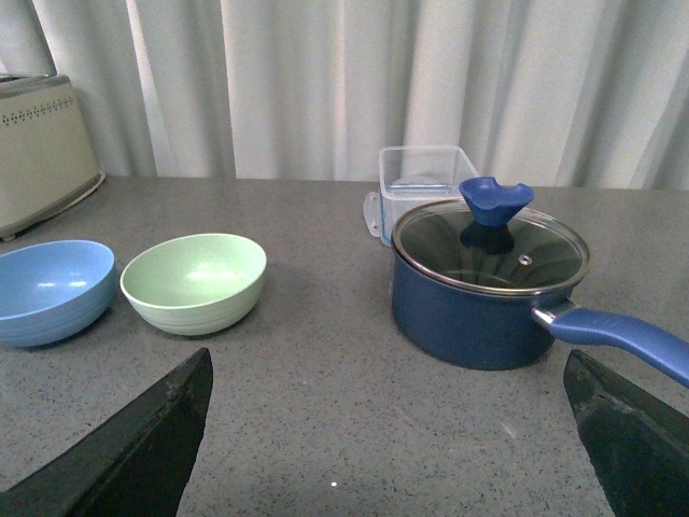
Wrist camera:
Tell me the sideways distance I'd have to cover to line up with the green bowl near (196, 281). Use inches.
I'd say 6.7 inches to the left.
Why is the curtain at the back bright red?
It isn't red; the curtain is white.
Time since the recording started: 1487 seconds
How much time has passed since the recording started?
1487 seconds
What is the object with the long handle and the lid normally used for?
It is a pot, normally used for cooking food on a stove.
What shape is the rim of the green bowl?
The rim of the green bowl is round.
